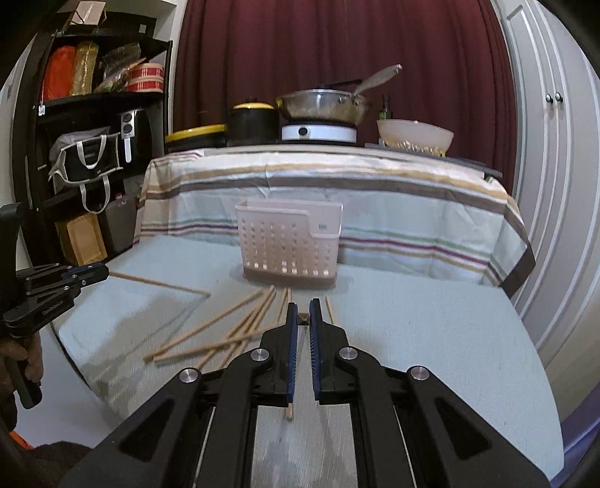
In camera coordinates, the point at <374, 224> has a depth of 20.8 in.
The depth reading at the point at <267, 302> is 14.8 in.
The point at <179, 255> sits 20.6 in from the camera.
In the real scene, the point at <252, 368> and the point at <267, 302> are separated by 12.3 in, point to point.
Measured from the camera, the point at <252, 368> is 2.7 in away.
